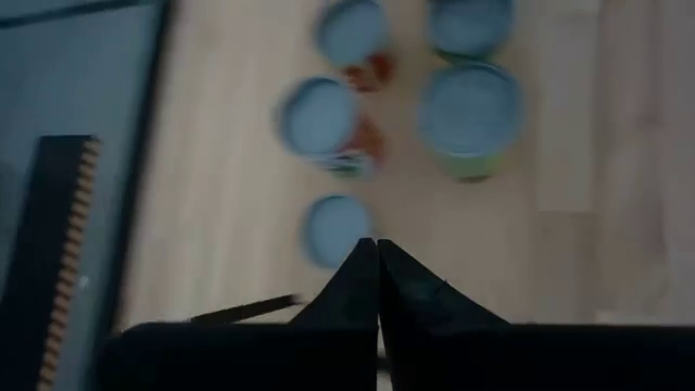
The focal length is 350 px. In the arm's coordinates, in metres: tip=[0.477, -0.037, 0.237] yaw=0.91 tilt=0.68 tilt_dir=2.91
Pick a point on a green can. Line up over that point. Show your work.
Green can: pixel (469, 118)
Spot straight below the gripper: (444, 281)
Offset right in the picture ≈ 0.032 m
Offset up in the picture ≈ 0.097 m
Picture right, in the arm's axes = (cos(yaw), sin(yaw)) = (cos(0.91), sin(0.91)) = (0.614, 0.790)
Picture up, in the arm's axes = (-sin(yaw), cos(yaw)) = (-0.790, 0.614)
Move = offset right * picture right + offset up * picture up = 0.032 * (0.614, 0.790) + 0.097 * (-0.790, 0.614) = (-0.057, 0.085) m
Goal = tip + move = (0.477, -0.037) + (-0.057, 0.085) = (0.420, 0.048) m
Distance to move = sqrt((-0.057)^2 + 0.085^2) = 0.102 m
Lined up already (within 0.02 m)? 0.102 >= 0.02, so no
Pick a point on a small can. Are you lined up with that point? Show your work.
Small can: pixel (469, 23)
Spot straight below the gripper: (444, 281)
Offset right in the picture ≈ 0.040 m
Offset up in the picture ≈ 0.185 m
Picture right, in the arm's axes = (cos(yaw), sin(yaw)) = (cos(0.91), sin(0.91)) = (0.614, 0.790)
Picture up, in the arm's axes = (-sin(yaw), cos(yaw)) = (-0.790, 0.614)
Move = offset right * picture right + offset up * picture up = 0.040 * (0.614, 0.790) + 0.185 * (-0.790, 0.614) = (-0.122, 0.145) m
Goal = tip + move = (0.477, -0.037) + (-0.122, 0.145) = (0.355, 0.108) m
Distance to move = sqrt((-0.122)^2 + 0.145^2) = 0.189 m
Lined up (within 0.02 m)? 0.189 >= 0.02, so no
